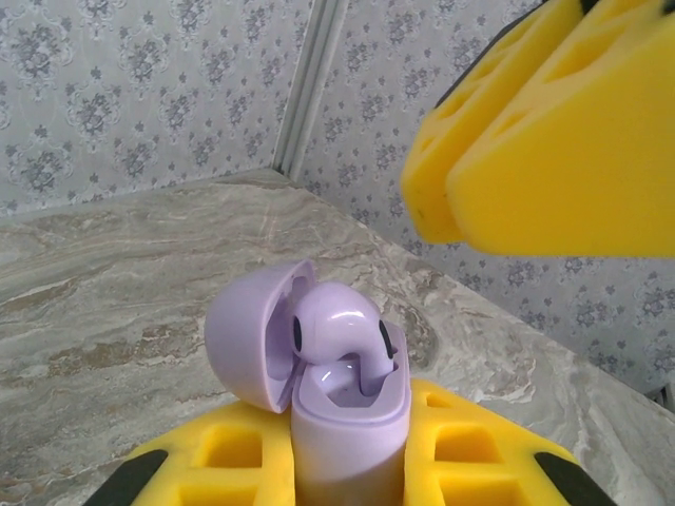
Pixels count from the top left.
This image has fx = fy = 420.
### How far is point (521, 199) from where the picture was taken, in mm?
I'd estimate 63 millimeters.

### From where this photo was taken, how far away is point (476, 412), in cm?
Point (476, 412) sits about 7.3 centimeters away.

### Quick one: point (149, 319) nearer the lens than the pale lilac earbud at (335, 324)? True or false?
false

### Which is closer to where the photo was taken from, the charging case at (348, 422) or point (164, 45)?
The closer one is the charging case at (348, 422).

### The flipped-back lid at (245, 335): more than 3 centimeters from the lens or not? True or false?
true

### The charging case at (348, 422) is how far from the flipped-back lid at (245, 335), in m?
Somewhere around 0.020 meters.

